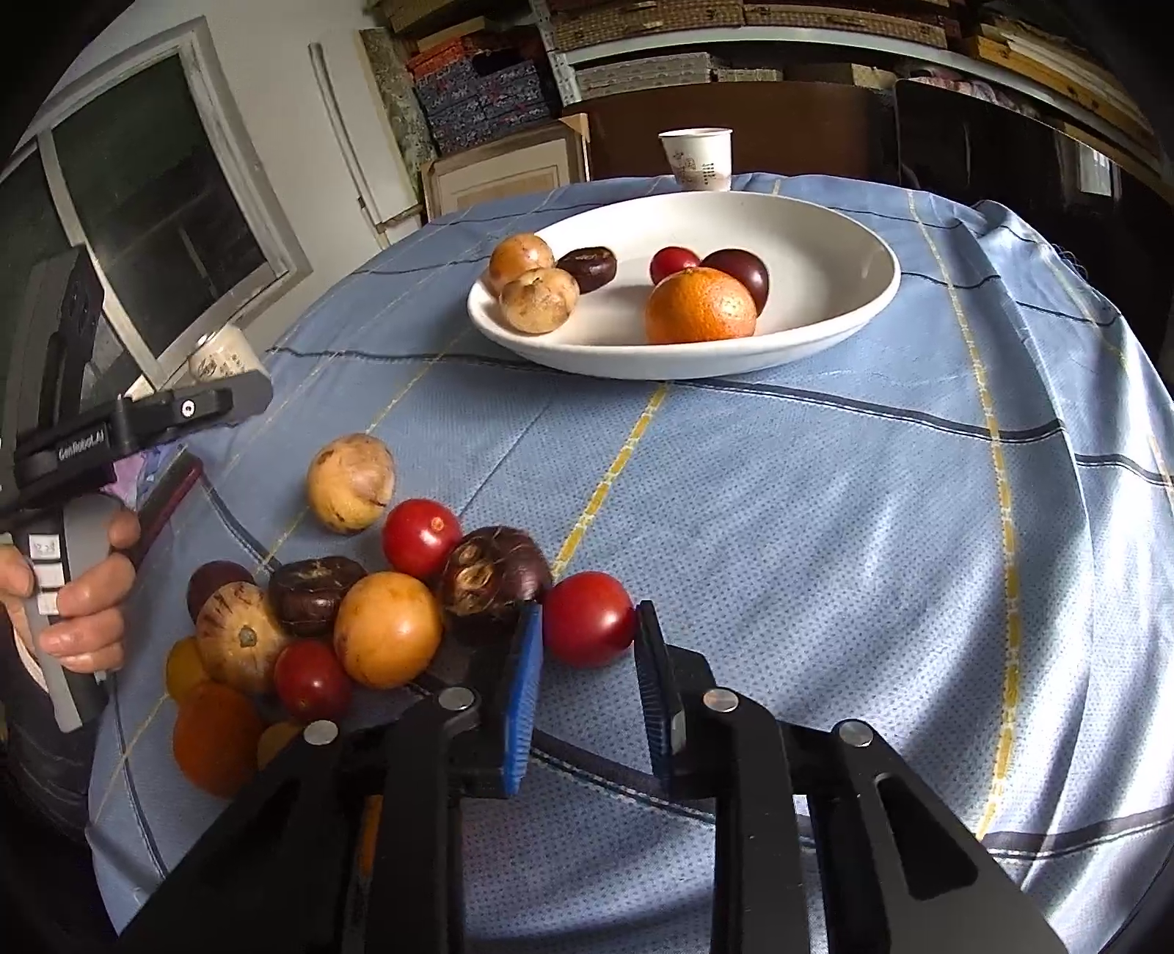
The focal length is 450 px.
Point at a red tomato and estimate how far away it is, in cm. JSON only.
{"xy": [588, 614], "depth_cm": 11.6}
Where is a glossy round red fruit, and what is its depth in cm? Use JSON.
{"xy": [670, 260], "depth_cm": 22.0}
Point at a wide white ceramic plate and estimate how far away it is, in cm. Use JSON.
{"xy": [833, 273], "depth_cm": 22.7}
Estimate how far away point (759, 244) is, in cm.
27.4
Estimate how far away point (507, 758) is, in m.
0.067
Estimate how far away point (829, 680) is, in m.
0.108
